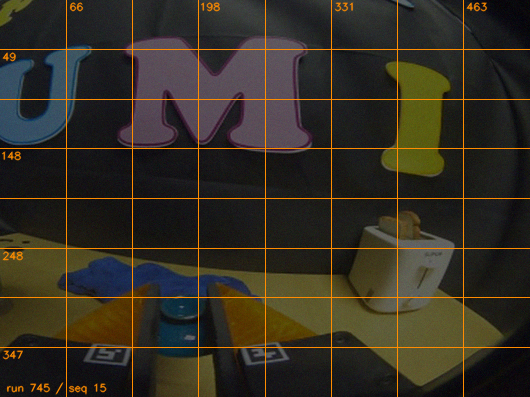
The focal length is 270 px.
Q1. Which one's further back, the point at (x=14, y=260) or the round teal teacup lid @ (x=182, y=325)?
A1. point at (x=14, y=260)

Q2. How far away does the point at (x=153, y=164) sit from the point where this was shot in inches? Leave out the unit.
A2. 20.0

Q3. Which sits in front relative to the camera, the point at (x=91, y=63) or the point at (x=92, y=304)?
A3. point at (x=92, y=304)

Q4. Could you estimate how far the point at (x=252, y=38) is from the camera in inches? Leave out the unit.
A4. 19.0

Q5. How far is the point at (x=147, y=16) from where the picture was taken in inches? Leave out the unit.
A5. 18.1

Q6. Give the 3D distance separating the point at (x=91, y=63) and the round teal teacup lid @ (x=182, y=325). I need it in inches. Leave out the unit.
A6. 25.7

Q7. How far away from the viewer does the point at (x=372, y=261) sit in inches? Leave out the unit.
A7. 18.7

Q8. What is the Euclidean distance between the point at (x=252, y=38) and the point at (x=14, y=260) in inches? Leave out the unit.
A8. 31.3

